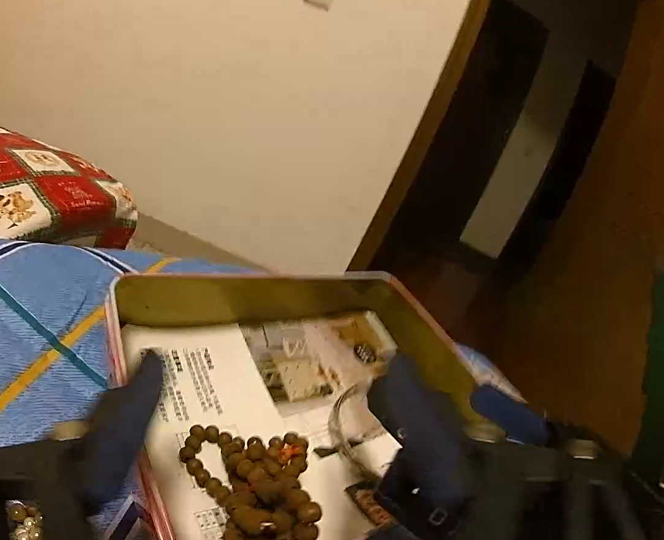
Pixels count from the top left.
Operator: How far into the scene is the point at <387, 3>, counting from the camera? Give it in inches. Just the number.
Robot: 37.1
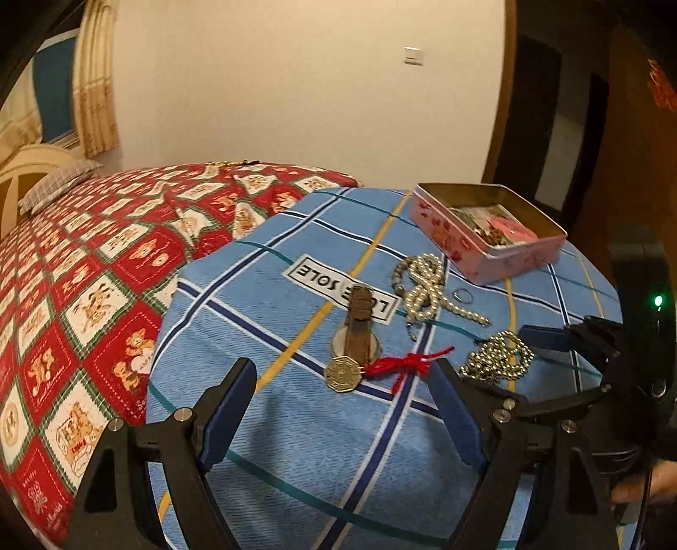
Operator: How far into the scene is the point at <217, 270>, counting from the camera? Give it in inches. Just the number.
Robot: 7.8
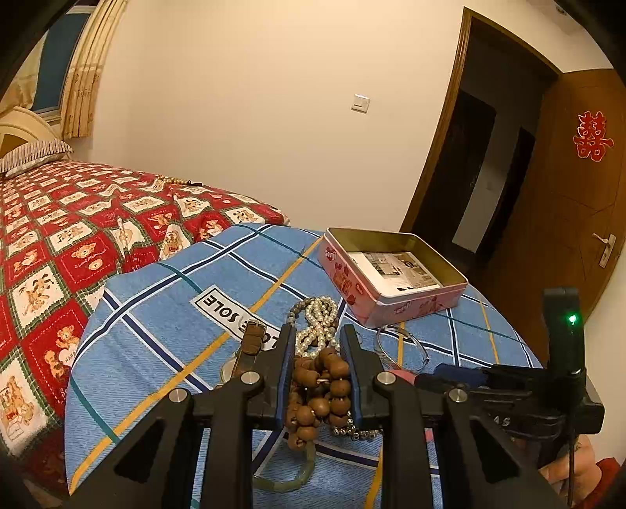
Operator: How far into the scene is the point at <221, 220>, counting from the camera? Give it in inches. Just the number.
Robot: 16.2
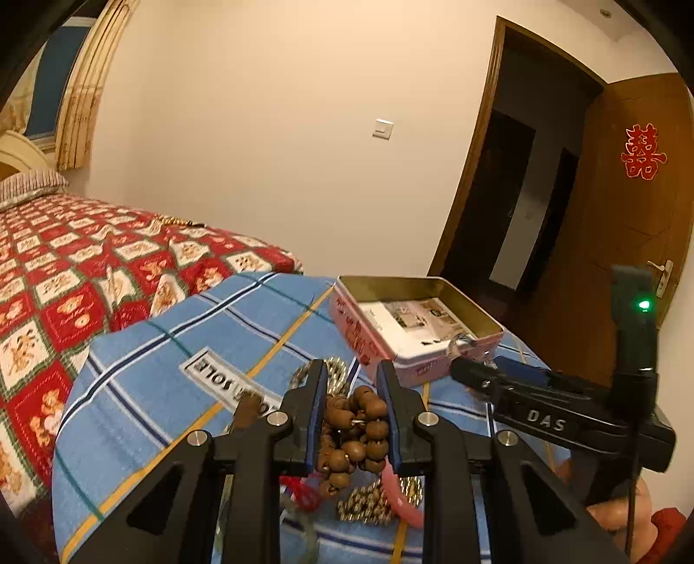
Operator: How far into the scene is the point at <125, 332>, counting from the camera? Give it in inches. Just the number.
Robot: 6.9
